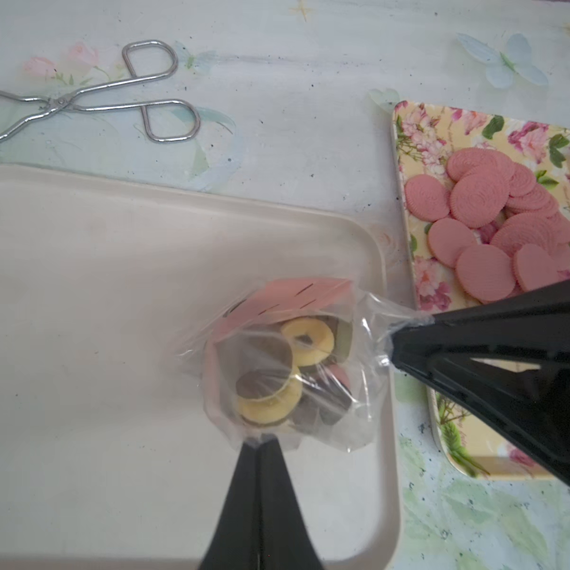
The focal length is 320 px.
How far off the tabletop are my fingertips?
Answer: Around 117mm.
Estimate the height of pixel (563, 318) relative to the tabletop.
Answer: Around 133mm.
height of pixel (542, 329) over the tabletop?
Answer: Around 129mm.
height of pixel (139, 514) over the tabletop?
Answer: Around 0mm.
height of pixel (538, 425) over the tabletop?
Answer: Around 102mm.
